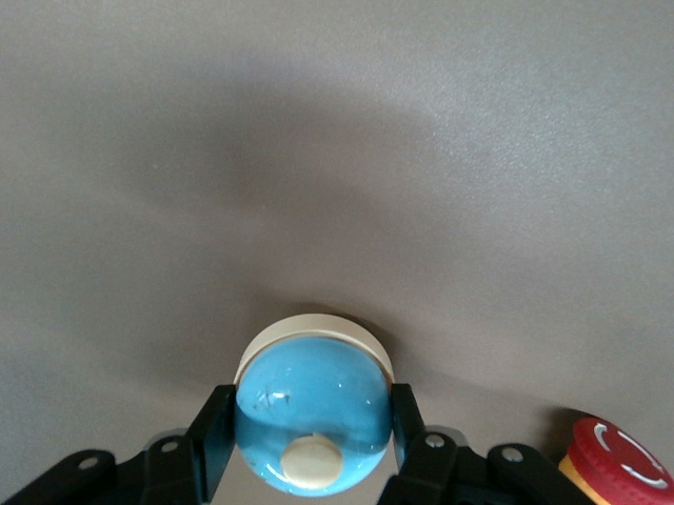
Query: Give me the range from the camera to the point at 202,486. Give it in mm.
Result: approximately 116 millimeters
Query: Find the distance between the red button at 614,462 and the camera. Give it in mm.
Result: approximately 148 millimeters
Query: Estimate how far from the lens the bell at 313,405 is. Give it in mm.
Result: approximately 127 millimeters
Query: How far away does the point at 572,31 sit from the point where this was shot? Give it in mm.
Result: approximately 131 millimeters
